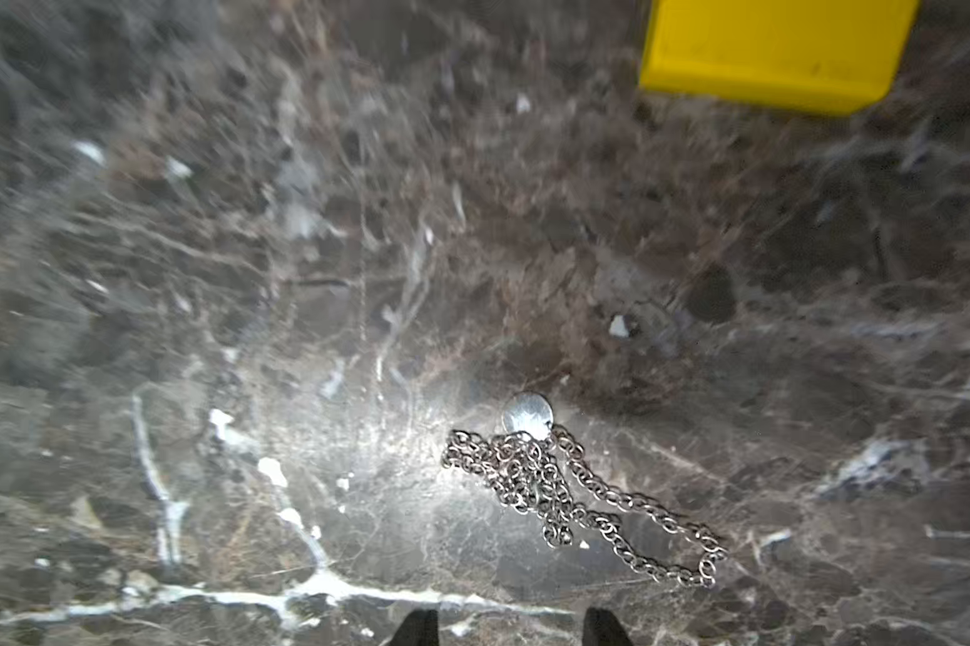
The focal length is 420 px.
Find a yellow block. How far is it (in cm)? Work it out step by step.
Pixel: (812, 55)
Edge pixels: (644, 57), (900, 57)
Apparent size = 900 - 644 = 256 px
True size ≈ 6.0 cm
Distance = focal length × true size / apparent size = 420 × 6.0 / 256 = 9.8 cm
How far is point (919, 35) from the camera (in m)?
0.11
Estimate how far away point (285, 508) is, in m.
0.17
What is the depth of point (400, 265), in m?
0.14
